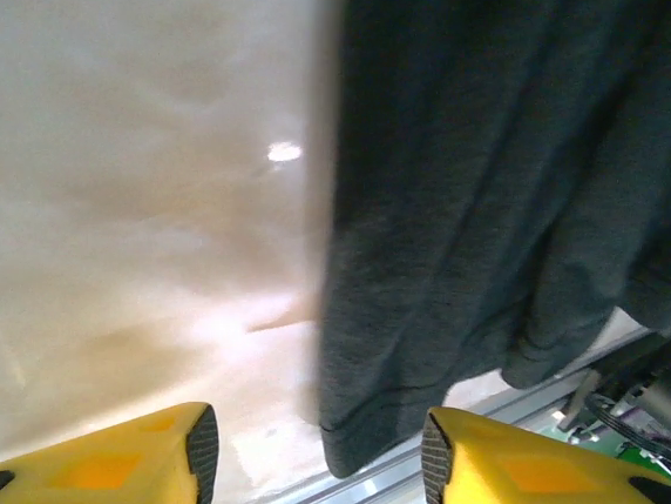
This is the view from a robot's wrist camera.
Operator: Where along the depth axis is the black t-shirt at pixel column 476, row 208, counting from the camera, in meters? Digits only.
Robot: 0.115
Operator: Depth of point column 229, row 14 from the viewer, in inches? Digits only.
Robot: 2.5
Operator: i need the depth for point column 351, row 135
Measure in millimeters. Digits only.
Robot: 87
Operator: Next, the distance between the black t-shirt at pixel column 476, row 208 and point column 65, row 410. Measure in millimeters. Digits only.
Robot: 102
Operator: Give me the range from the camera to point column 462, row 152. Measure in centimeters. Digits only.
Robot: 9.6
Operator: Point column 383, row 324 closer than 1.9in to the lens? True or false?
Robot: False
